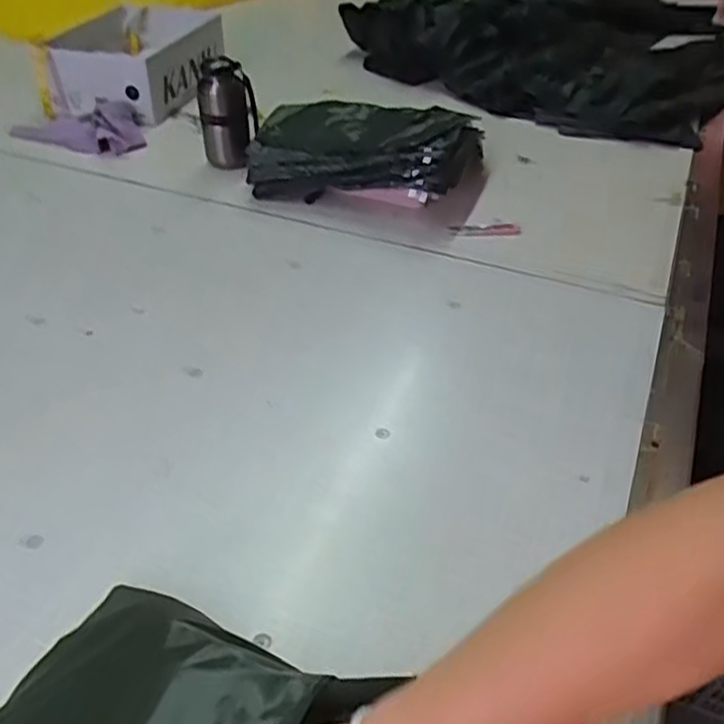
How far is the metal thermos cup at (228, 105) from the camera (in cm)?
113.4
